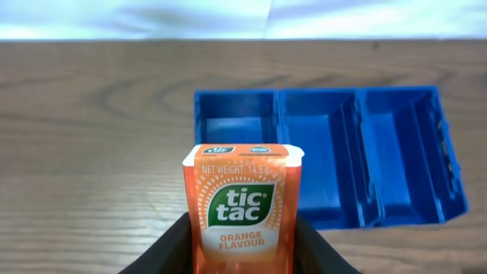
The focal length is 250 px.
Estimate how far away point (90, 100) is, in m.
0.355
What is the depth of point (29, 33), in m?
0.364
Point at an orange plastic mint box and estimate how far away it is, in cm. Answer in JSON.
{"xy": [242, 177], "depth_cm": 7.0}
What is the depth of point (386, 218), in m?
0.318
